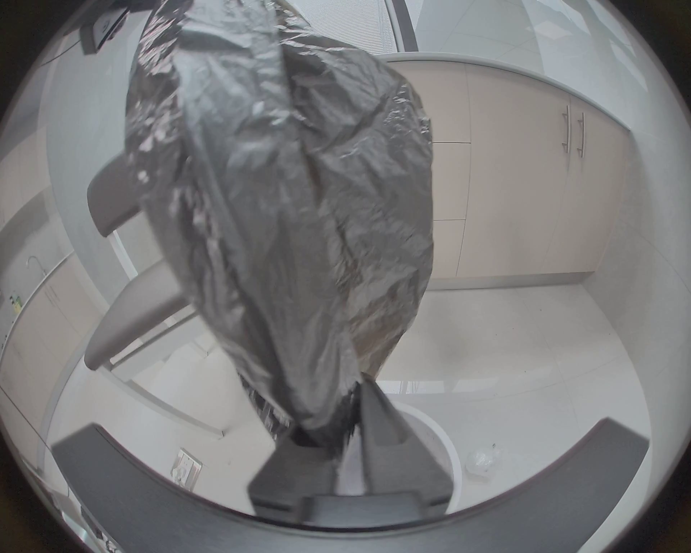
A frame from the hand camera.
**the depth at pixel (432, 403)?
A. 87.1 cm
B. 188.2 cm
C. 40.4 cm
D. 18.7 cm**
C.

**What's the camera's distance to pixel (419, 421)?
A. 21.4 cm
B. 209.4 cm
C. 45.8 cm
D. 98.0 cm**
A.

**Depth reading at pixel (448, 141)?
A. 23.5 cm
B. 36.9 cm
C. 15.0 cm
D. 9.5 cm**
B.

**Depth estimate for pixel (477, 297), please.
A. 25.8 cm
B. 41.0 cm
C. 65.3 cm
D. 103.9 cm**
C.

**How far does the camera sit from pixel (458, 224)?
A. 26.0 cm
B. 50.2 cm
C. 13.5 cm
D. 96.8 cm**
B.

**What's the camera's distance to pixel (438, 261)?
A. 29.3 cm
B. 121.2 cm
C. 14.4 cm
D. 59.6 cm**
D.

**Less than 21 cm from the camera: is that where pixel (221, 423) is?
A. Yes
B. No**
B.

